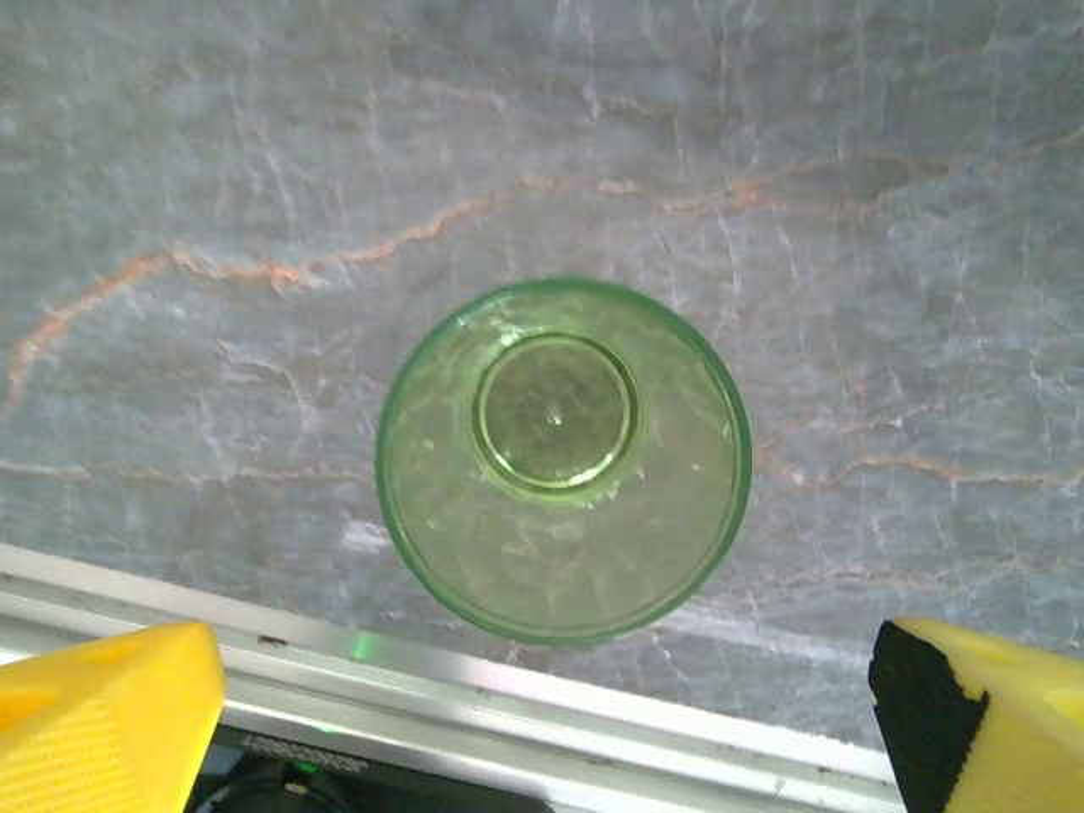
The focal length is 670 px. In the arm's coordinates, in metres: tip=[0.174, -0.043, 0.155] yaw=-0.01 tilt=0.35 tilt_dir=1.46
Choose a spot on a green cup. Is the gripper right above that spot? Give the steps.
Green cup: pixel (566, 453)
Going straight down, the gripper lands at: (531, 463)
Error right in the picture ≈ 0.013 m
Error up in the picture ≈ 0.004 m
Picture right, in the arm's axes = (cos(yaw), sin(yaw)) = (cos(-0.01), sin(-0.01)) = (1.000, -0.010)
Picture up, in the arm's axes = (-sin(yaw), cos(yaw)) = (0.010, 1.000)
Move = error right × picture right + error up × picture up = 0.013 × (1.000, -0.010) + 0.004 × (0.010, 1.000) = (0.013, 0.004) m
Target = tip + move = (0.174, -0.043) + (0.013, 0.004) = (0.187, -0.039) m
Length of the move = √(0.013² + 0.004²) = 0.014 m
Lined up (within 0.02 m)? 0.014 < 0.02, so yes
